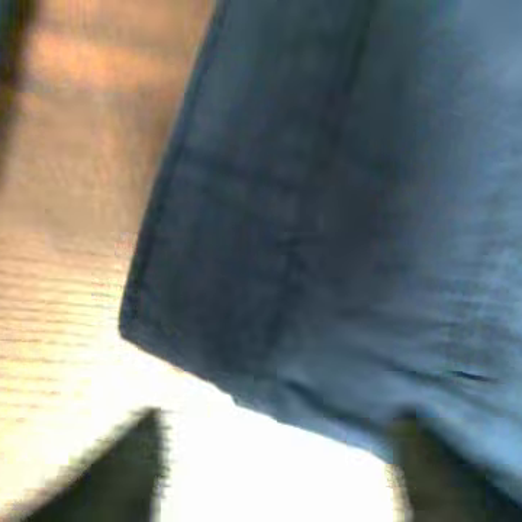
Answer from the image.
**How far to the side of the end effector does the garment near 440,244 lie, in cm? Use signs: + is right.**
4.5

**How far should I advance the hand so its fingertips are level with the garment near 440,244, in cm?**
5.0

